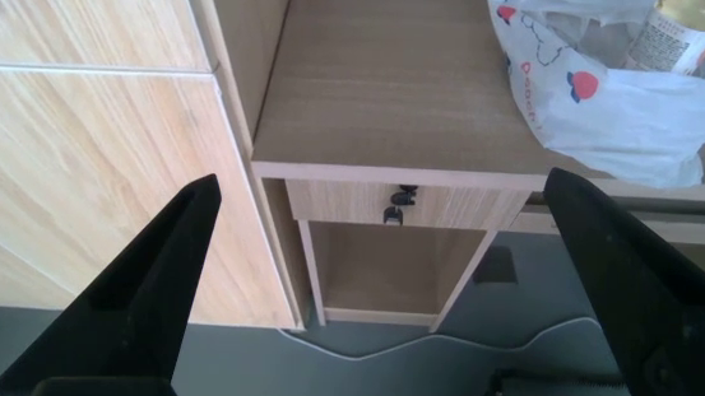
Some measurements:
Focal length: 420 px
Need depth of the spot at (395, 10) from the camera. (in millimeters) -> roughly 610 millimeters
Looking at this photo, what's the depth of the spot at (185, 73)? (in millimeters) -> roughly 366 millimeters
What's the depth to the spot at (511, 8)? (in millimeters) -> roughly 476 millimeters
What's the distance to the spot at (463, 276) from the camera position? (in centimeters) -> roughly 75.6 centimeters
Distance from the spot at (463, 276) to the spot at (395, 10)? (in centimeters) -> roughly 45.4 centimeters
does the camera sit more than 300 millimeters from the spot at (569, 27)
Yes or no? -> yes
